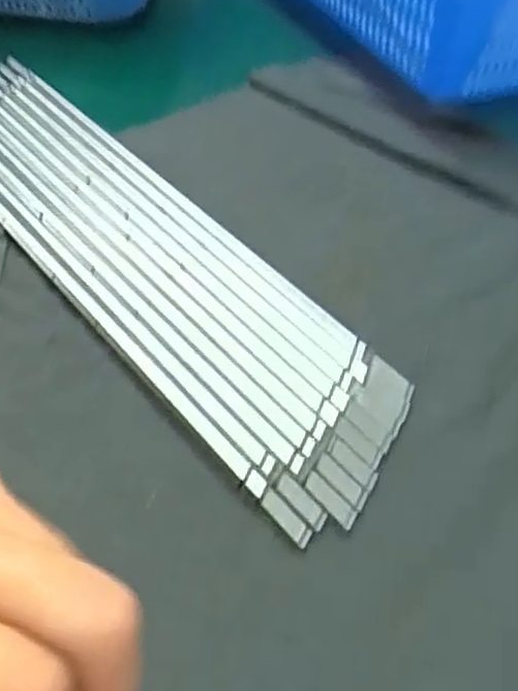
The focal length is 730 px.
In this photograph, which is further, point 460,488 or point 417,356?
point 417,356

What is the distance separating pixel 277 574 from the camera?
23.6 cm

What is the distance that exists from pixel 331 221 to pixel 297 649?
185 millimetres

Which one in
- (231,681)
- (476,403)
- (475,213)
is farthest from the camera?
(475,213)

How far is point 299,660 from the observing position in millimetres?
221

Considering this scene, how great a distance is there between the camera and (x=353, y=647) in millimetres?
226

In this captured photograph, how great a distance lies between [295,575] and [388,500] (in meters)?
0.043

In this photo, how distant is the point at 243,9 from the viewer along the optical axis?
541 millimetres

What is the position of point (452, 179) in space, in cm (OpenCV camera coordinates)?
(10.0, -8.7, 38.3)

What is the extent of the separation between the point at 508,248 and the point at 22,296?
22.3 centimetres

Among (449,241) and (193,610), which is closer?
(193,610)

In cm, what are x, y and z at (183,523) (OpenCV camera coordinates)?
(-2.5, 5.5, 24.0)

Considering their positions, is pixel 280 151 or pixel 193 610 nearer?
pixel 193 610

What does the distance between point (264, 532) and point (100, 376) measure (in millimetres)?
80

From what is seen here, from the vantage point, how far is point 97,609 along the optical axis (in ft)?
0.489

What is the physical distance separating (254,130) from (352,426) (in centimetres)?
18.2

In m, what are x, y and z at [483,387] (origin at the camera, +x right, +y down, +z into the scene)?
(0.085, 0.014, 0.297)

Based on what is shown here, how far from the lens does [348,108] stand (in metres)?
0.408

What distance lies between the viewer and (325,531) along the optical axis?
0.809ft

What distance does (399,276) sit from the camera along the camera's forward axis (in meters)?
0.326

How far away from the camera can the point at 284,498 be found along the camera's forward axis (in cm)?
24.8

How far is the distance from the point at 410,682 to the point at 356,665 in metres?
0.015

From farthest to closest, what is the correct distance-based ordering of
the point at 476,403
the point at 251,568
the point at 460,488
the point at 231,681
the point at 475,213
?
the point at 475,213 > the point at 476,403 > the point at 460,488 > the point at 251,568 > the point at 231,681
